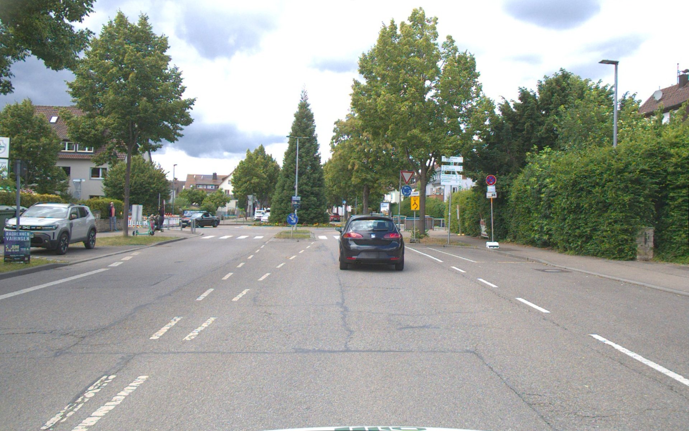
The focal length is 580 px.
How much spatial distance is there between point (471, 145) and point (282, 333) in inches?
888

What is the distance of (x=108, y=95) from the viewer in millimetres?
27344

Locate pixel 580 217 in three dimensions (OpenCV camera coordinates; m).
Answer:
(7.88, 0.19, 19.85)

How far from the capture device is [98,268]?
1572 cm

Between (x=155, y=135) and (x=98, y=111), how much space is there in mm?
3515

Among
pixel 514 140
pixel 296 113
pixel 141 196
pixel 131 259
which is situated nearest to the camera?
pixel 131 259

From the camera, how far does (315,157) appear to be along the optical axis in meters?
54.9

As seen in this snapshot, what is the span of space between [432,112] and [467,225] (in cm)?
893

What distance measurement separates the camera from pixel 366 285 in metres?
12.2

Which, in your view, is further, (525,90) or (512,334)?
(525,90)

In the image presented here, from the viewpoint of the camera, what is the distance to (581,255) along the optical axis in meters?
19.6

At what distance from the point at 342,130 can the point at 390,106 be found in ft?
166

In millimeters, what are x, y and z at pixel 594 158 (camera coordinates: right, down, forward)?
(8075, -1685, 19161)

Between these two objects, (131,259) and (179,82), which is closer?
(131,259)

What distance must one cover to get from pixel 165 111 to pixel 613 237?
771 inches

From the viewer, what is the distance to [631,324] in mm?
8203

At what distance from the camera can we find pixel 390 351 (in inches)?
260

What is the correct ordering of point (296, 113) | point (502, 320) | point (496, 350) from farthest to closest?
1. point (296, 113)
2. point (502, 320)
3. point (496, 350)

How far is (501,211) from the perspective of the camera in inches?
1129

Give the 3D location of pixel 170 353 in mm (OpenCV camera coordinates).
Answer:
(-1948, 1456, 6277)

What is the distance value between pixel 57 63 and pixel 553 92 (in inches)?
866

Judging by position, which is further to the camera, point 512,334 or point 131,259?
point 131,259

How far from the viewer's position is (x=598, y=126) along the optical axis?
25.1 m
